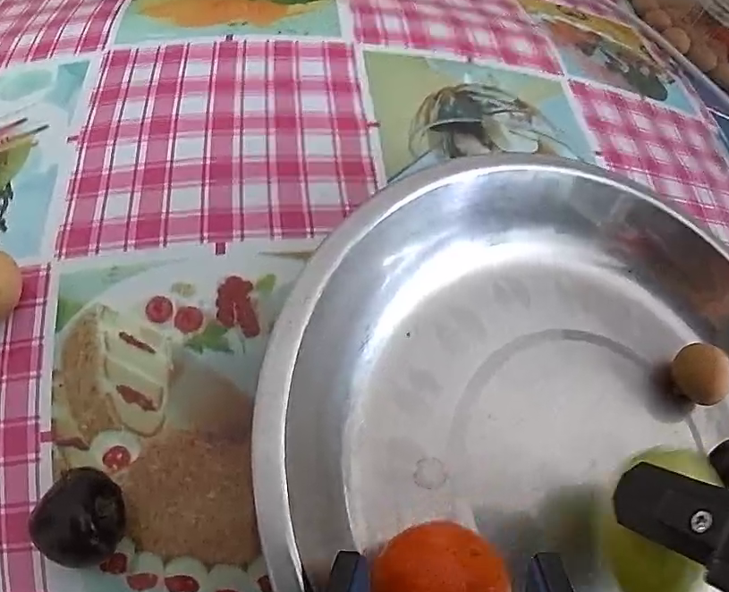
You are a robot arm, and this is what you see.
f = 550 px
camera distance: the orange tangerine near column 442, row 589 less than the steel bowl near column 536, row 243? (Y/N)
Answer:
Y
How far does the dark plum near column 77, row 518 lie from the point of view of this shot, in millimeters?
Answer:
116 millimeters
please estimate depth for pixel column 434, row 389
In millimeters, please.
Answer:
176 millimeters
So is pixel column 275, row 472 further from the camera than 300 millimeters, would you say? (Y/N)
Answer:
N
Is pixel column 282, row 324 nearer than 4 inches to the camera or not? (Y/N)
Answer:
N
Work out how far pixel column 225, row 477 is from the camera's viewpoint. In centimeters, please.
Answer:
15.0 centimeters
